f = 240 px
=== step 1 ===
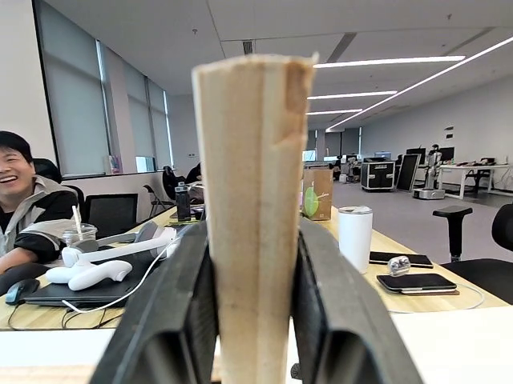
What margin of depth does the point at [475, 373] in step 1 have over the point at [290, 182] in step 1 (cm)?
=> 27.2
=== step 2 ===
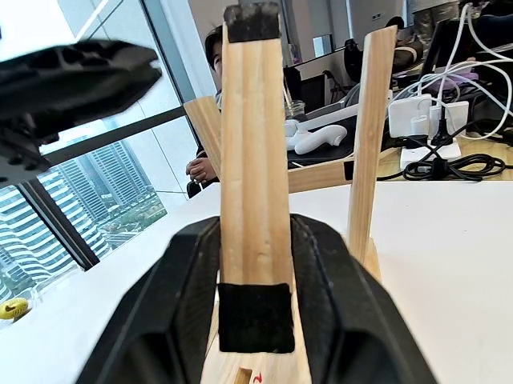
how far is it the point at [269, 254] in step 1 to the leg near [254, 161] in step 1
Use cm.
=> 2.5
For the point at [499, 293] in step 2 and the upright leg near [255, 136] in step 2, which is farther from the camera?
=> point at [499, 293] in step 2
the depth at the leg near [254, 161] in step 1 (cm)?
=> 5.9
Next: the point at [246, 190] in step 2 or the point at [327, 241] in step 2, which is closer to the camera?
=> point at [327, 241] in step 2
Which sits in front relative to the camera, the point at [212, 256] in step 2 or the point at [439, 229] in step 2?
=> point at [212, 256] in step 2
